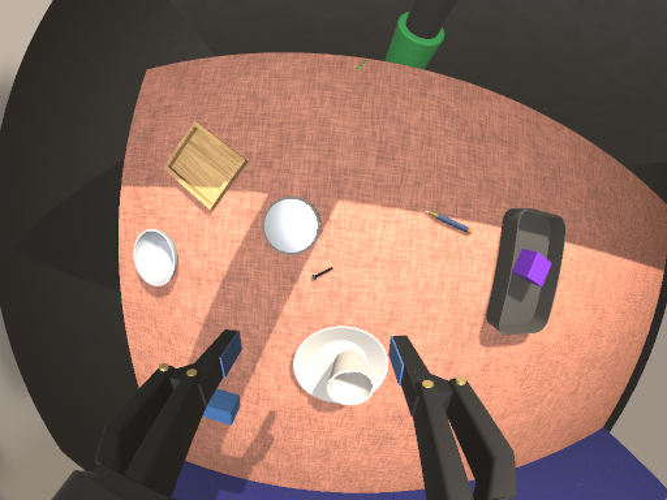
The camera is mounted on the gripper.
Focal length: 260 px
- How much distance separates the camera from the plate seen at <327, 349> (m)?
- Approx. 0.424 m
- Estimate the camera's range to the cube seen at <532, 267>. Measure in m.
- Approx. 0.354 m
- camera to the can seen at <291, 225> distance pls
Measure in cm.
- Approx. 36.5 cm
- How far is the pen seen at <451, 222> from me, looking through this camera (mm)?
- Approx. 387 mm
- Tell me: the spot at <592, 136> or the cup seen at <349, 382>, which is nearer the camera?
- The cup seen at <349, 382>
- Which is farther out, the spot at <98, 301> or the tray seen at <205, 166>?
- The spot at <98, 301>
